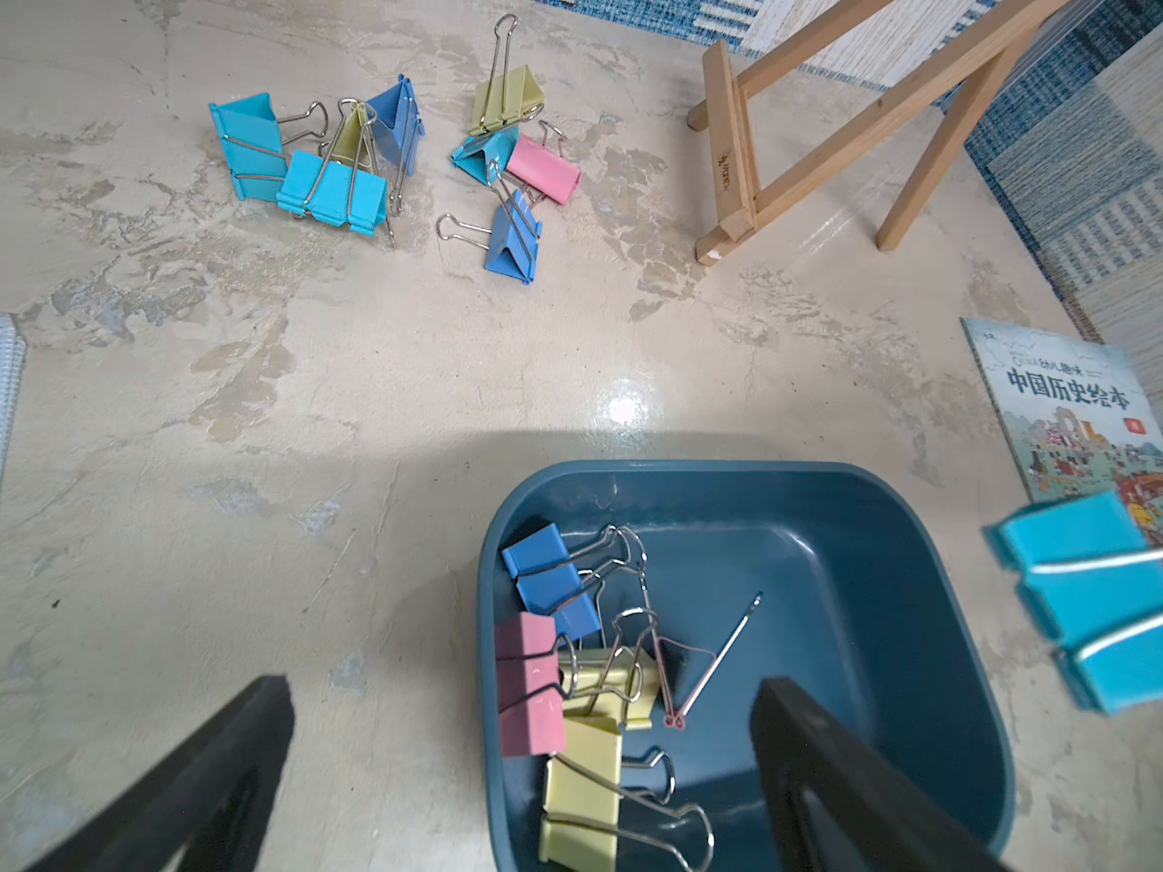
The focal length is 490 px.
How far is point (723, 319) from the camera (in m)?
0.364
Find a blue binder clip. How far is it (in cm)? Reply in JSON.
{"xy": [248, 125], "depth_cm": 25.3}
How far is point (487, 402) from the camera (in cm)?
28.2
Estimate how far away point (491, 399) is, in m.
0.284
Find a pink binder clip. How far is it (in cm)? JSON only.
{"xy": [538, 165], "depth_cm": 34.1}
